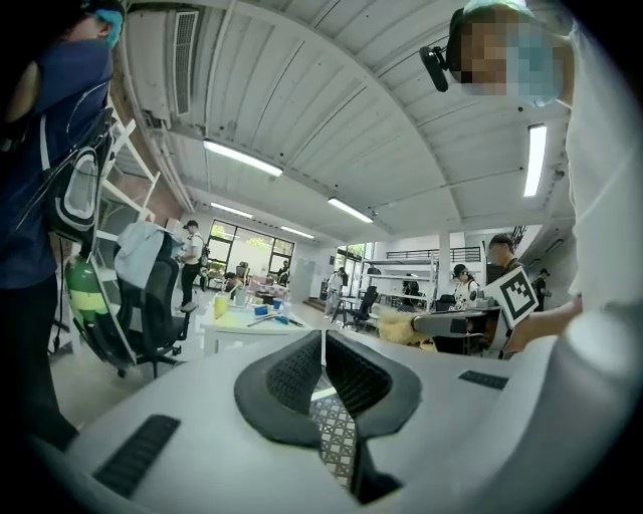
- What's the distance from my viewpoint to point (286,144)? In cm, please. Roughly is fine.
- It's roughly 195 centimeters from the lens.
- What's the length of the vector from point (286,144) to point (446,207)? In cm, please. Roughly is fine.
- Roughly 323 centimeters.
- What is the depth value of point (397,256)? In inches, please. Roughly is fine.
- Around 192 inches.
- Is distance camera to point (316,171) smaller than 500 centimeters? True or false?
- True
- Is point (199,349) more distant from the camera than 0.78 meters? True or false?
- True
